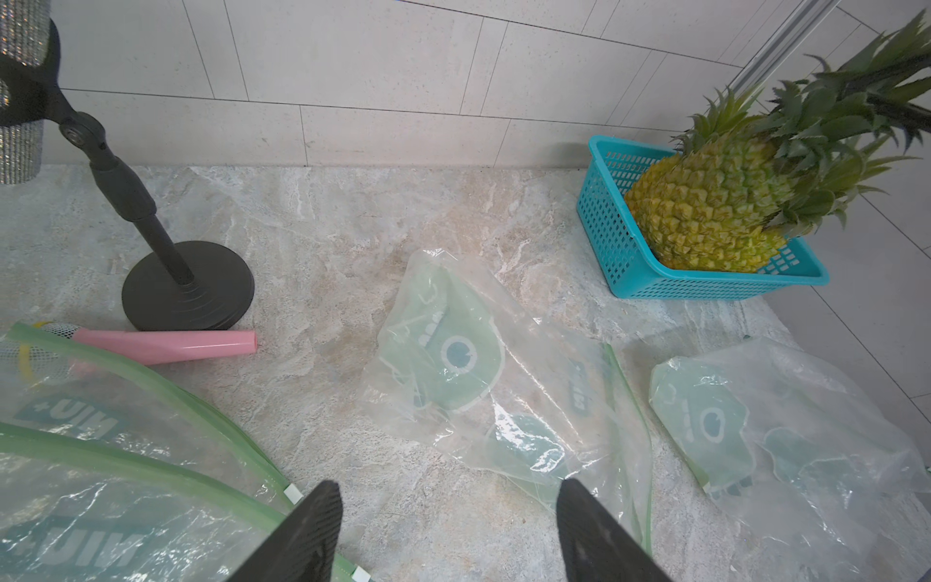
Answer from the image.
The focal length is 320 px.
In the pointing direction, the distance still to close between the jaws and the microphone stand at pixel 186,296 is 23cm.
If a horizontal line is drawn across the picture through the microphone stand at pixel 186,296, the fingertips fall below it.
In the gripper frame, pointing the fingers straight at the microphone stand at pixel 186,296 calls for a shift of 26cm to the left and 5cm down.
